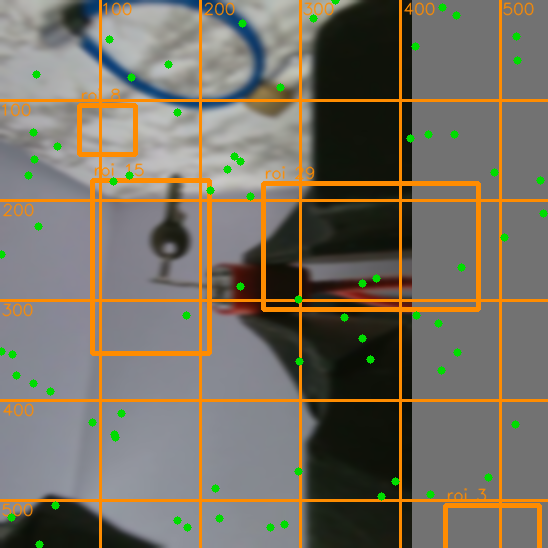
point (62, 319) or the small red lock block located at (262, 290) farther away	Point (62, 319)
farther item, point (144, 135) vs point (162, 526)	Point (162, 526)
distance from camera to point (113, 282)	0.973m
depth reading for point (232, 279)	0.122m
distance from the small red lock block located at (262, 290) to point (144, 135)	0.566m
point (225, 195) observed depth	0.865m
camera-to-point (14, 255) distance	0.755m
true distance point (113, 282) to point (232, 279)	0.899m
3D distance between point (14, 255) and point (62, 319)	0.207m
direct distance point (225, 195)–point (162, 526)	0.812m
